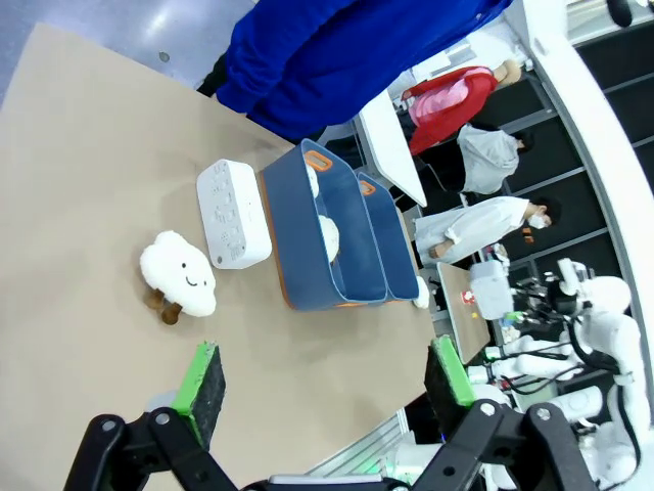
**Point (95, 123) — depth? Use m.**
Somewhere near 0.361 meters.

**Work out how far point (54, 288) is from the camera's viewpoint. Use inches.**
10.9 inches.

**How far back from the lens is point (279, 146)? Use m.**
Point (279, 146) sits about 0.708 meters away.

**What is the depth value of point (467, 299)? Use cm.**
Somewhere near 233.6 centimeters.

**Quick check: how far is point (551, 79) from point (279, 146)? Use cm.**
They're about 459.1 centimeters apart.

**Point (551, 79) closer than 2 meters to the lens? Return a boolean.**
false

